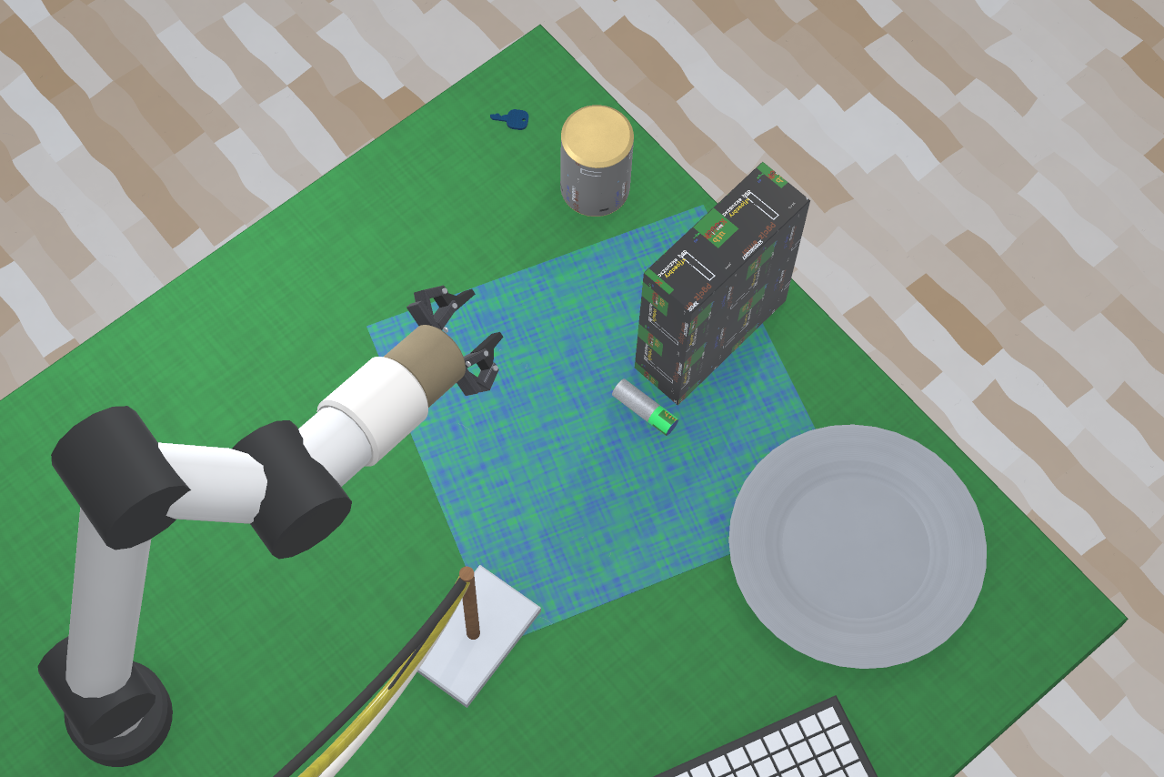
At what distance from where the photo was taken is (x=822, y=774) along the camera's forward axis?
6.093 feet

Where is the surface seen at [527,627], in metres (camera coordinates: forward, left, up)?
(1.921, 0.052, -0.230)

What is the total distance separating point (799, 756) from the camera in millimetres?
1864

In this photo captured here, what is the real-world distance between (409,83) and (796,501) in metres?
1.408

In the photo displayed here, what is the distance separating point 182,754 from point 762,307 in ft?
2.348

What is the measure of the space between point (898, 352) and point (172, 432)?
1322 millimetres

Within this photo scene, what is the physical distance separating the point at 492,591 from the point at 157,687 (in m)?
0.326

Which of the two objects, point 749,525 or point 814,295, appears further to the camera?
point 814,295

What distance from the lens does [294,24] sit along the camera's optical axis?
3.201 m

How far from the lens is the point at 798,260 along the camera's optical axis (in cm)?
304.2

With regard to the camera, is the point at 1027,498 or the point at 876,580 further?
the point at 1027,498

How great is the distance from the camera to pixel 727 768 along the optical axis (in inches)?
73.15

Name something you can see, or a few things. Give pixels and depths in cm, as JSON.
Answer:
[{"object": "battery", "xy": [645, 407], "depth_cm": 200.1}, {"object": "plate", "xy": [857, 546], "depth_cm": 196.2}]

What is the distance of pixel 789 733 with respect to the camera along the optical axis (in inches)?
73.71

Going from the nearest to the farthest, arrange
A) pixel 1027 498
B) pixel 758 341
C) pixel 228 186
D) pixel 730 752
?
pixel 730 752
pixel 758 341
pixel 1027 498
pixel 228 186

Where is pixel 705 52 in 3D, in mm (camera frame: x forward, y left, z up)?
(3192, -197, 537)

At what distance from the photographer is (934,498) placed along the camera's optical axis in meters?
1.977

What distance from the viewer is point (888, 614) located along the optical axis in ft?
6.343
